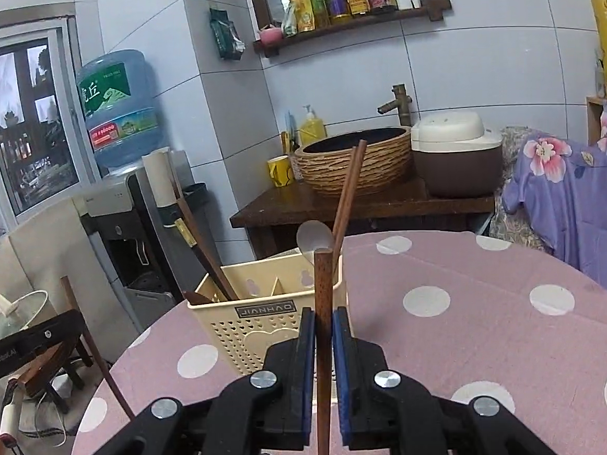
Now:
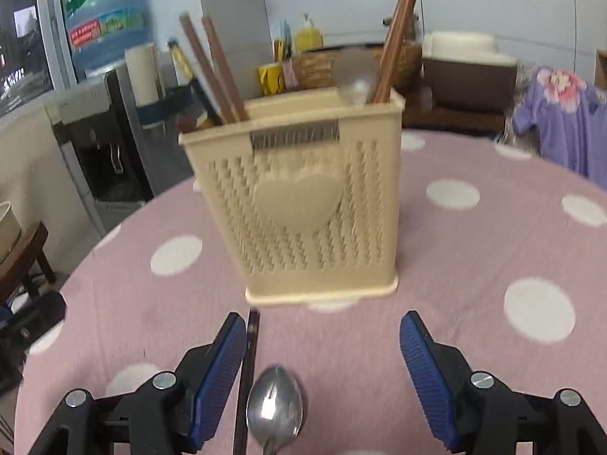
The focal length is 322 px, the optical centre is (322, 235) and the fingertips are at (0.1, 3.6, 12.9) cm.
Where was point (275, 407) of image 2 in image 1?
out of view
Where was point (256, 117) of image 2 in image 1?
[240, 288]
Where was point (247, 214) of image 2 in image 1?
[242, 354]
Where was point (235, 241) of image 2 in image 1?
[236, 368]
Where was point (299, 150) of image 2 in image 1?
[270, 316]
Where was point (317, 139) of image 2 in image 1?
[281, 310]
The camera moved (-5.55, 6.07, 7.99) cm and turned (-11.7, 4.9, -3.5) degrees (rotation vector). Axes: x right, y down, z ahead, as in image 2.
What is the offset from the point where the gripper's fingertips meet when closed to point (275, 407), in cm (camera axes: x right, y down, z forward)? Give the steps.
Match in image 1: out of view, so can't triangulate
Depth: about 17.4 cm
Right of the camera: about -2.9 cm
Down from the camera: about 10.5 cm
From the fingertips = (right, down, depth) - fingertips = (-2.9, 10.5, 17.4) - (0.1, 3.6, 12.9) = (-3.0, 6.9, 4.5) cm
Between the fingers? no
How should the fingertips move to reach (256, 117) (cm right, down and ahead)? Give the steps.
Match in image 1: (240, 288)
Lens distortion: too large to triangulate
Depth: about 24.1 cm
Right of the camera: about -5.3 cm
Down from the camera: about -9.5 cm
From the fingertips = (right, down, depth) - fingertips = (-5.3, -9.5, 24.1) - (0.1, 3.6, 12.9) = (-5.4, -13.1, 11.2) cm
Between the fingers? no
